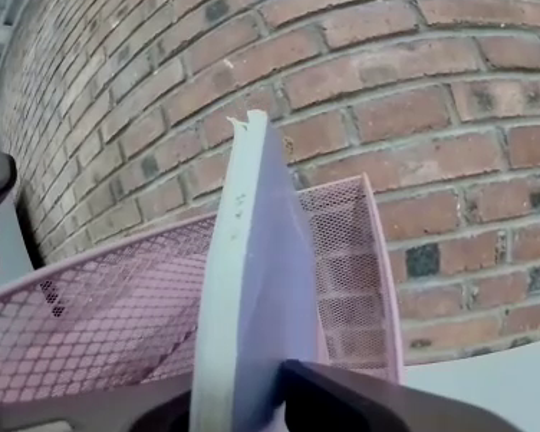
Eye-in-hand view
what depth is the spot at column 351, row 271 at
about 26.4 centimetres
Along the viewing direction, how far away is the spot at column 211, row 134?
about 29.8 centimetres
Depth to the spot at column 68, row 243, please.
about 53.0 centimetres
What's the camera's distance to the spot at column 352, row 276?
about 26.4 centimetres
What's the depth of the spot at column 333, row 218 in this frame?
about 26.2 centimetres
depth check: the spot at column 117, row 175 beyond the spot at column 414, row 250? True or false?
true
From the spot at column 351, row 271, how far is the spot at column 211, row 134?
about 26.6 centimetres
